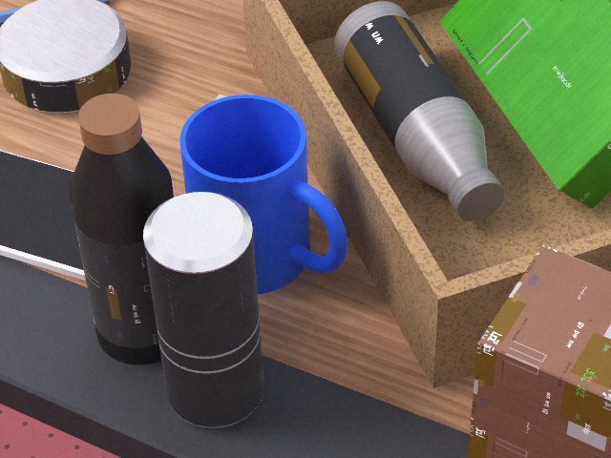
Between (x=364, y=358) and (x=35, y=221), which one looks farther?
(x=35, y=221)

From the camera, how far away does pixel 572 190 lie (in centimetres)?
91.3

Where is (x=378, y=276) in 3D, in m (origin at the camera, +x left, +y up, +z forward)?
(-0.042, -0.027, 0.890)

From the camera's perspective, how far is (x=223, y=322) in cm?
77.0

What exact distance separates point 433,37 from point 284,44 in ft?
0.474

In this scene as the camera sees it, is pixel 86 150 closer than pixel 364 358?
Yes

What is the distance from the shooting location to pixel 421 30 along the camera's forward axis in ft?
3.443

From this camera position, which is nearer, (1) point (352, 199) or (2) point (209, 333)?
(2) point (209, 333)

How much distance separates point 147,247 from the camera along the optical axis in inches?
29.52

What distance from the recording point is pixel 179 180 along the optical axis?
96.3 cm

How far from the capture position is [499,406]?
0.700 meters

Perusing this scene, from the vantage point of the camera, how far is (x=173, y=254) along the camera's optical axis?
2.433 feet

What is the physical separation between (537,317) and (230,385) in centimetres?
19.1

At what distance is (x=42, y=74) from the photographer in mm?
982

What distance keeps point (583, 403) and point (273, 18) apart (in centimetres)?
37.5

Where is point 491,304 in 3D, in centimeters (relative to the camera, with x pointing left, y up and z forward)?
(-9.7, -4.0, 81.6)

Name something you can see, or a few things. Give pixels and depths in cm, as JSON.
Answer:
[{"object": "mug", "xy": [268, 198], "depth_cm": 84.5}]

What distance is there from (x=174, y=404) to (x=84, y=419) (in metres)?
0.053
